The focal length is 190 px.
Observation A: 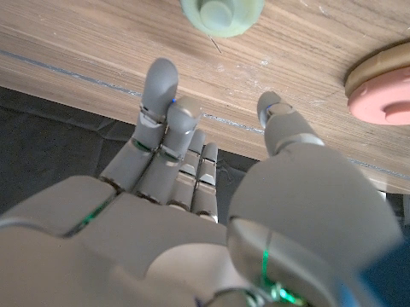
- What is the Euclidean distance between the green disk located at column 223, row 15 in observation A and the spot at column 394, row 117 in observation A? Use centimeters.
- Estimated: 17.9 centimetres.
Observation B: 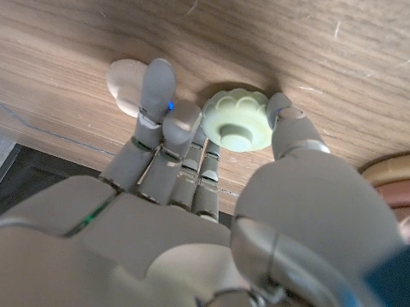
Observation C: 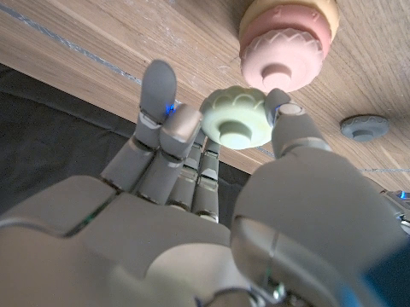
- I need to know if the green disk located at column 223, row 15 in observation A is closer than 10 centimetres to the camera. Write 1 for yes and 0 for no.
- 0
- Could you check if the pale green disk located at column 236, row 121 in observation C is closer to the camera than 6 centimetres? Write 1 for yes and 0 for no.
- 0
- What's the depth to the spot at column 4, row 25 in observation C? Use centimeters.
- About 30.4 centimetres.
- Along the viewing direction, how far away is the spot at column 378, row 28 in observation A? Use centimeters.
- Roughly 15.9 centimetres.
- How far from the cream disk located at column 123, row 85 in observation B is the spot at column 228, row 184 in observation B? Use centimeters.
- ~25.4 centimetres
